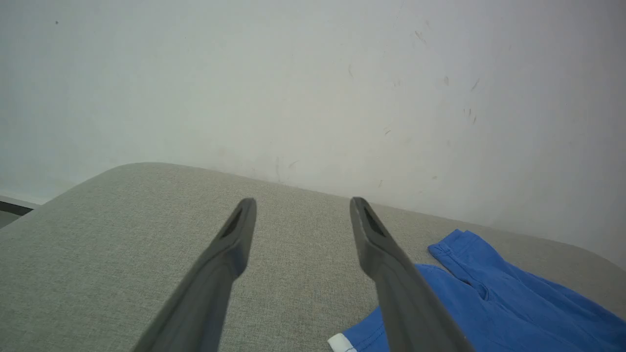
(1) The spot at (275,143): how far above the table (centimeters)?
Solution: 1.6 centimeters
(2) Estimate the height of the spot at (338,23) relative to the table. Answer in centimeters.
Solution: 28.3 centimeters
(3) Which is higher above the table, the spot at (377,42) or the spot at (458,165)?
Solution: the spot at (377,42)
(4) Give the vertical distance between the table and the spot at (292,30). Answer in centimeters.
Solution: 25.9 centimeters
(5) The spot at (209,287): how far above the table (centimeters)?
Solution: 15.5 centimeters
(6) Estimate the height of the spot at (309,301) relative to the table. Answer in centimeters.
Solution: 0.0 centimeters
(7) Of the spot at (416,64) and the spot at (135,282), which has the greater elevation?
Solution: the spot at (416,64)
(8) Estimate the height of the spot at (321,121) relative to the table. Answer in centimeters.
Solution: 8.6 centimeters
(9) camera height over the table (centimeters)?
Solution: 21.4 centimeters
